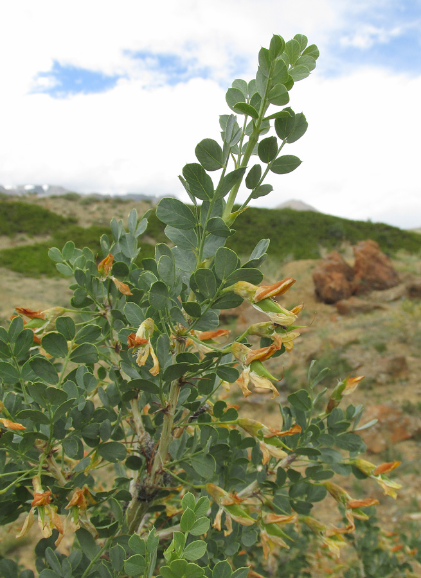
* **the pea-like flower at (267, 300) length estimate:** 2.8 centimetres.
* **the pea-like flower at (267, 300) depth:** 19.6 centimetres.
